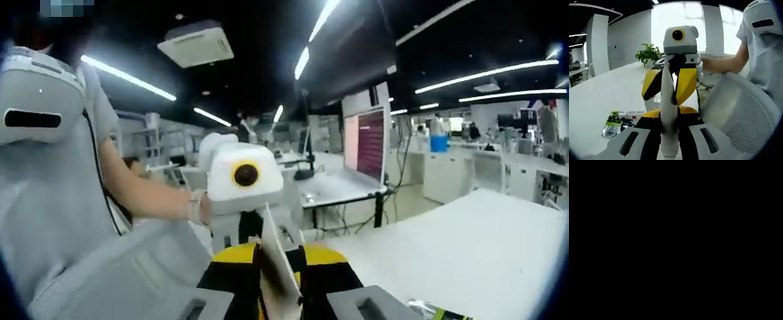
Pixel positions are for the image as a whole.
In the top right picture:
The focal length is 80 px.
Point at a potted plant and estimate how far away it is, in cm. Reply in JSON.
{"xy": [647, 53], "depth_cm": 104.9}
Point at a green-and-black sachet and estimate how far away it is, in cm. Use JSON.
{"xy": [614, 118], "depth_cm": 23.7}
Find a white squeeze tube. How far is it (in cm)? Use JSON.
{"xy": [668, 88], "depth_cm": 7.5}
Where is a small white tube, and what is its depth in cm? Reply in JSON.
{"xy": [633, 113], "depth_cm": 25.8}
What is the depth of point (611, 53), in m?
2.956
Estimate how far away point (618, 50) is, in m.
2.864
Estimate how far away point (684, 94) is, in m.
0.074
